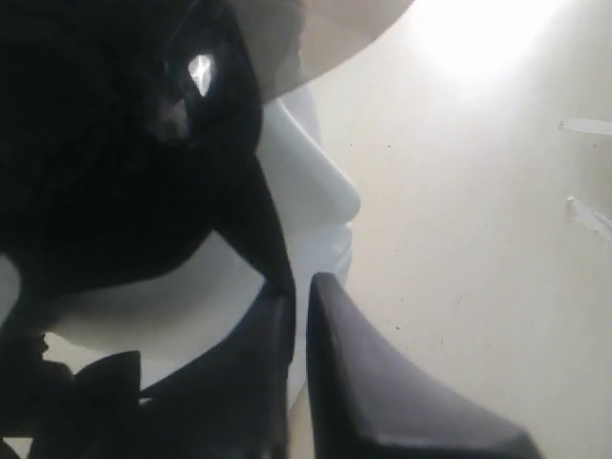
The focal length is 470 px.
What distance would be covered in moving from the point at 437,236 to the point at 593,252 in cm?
11.4

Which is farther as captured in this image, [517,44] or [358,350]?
[517,44]

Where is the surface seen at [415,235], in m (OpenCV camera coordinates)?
(0.092, 0.023, 0.389)

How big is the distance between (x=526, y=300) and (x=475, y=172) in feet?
0.397

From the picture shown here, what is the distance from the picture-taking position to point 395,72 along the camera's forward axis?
503mm

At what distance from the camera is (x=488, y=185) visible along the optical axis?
0.406m

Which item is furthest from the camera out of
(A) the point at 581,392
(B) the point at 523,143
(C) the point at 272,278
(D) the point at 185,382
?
(B) the point at 523,143

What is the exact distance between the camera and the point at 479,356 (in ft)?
1.079

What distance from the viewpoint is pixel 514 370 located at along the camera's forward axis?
321 mm

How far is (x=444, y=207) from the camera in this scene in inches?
15.75

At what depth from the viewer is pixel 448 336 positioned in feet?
1.113

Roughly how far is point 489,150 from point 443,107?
0.218 feet

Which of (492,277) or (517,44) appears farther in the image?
(517,44)

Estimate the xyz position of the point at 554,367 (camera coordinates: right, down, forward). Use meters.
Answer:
(0.167, 0.107, 0.319)

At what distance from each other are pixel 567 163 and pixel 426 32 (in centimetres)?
22.2

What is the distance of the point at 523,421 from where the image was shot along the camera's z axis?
303 millimetres

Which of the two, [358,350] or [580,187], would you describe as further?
[580,187]

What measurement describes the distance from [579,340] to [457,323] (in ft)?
0.263

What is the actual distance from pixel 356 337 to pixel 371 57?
481mm

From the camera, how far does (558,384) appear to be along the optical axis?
0.313 m

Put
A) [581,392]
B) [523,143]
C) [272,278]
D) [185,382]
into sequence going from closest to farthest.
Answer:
[185,382] < [272,278] < [581,392] < [523,143]

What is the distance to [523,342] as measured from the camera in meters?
0.331

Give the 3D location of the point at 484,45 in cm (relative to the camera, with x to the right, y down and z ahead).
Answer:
(19.1, -17.3, 50.5)
